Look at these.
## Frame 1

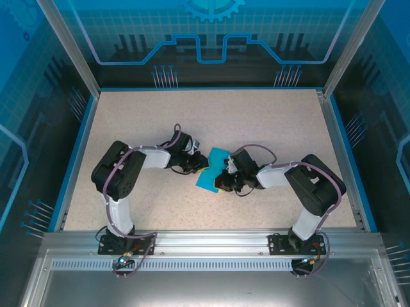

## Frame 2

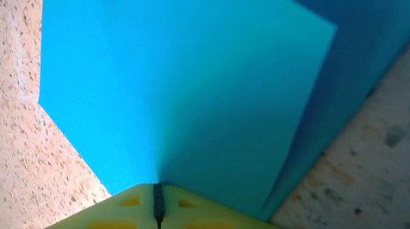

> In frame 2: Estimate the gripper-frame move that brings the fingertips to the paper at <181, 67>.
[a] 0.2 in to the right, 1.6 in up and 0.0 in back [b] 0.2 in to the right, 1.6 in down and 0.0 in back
a
